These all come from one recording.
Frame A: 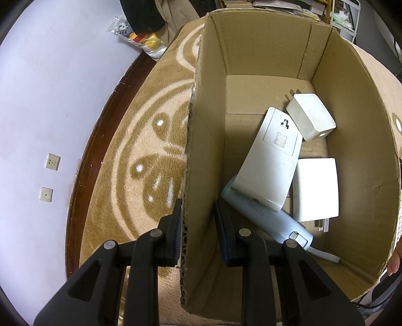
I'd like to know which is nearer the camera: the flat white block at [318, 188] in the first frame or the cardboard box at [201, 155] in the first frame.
The cardboard box, I think.
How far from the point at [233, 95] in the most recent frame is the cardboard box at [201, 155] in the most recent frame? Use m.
About 0.137 m.
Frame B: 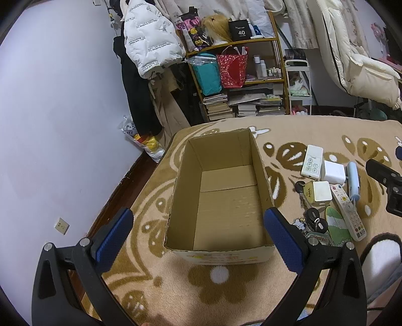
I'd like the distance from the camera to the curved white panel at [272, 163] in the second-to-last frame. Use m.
Close to 0.129 m.
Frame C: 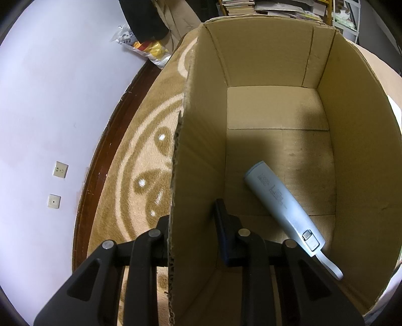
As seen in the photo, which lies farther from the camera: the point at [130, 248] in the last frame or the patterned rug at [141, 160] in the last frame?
My answer is the patterned rug at [141, 160] in the last frame.
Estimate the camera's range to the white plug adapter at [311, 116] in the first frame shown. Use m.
It's 0.121 m away.
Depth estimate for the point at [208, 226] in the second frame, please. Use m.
It's about 0.293 m away.
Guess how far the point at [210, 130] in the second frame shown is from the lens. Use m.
Maybe 0.601 m.
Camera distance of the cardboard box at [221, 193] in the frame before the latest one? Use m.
Its depth is about 0.346 m.
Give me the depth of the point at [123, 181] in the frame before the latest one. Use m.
About 1.150 m from the camera.
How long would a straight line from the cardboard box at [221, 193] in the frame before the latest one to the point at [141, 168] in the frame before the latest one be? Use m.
It comes to 1.131 m.
